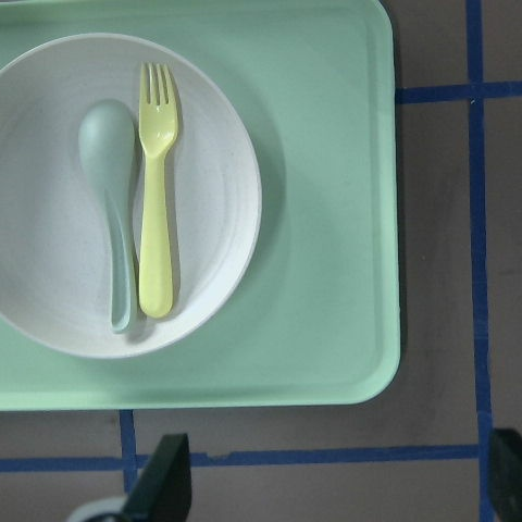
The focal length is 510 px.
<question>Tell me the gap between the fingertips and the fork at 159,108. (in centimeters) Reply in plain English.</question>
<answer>Approximately 25.0 cm.</answer>
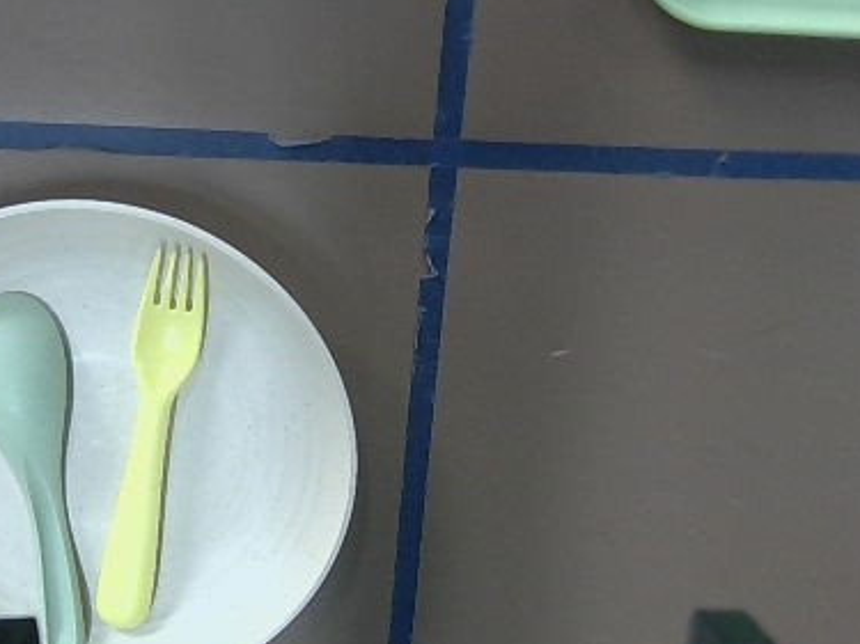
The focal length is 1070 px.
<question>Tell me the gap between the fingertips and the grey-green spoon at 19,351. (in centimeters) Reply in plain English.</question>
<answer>Approximately 26.3 cm.</answer>
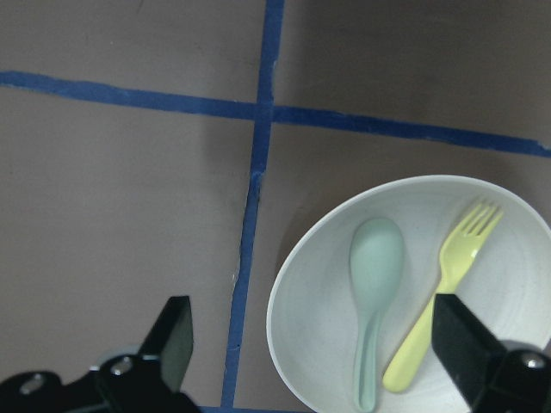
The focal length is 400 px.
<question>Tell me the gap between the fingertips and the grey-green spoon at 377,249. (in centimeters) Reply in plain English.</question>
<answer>Approximately 10.7 cm.</answer>
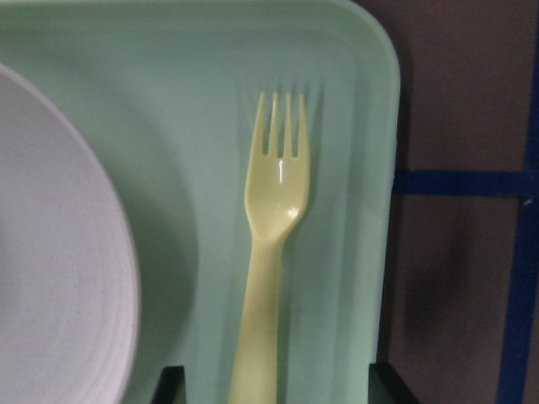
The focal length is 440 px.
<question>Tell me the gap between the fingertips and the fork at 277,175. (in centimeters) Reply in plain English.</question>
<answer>Approximately 8.1 cm.</answer>
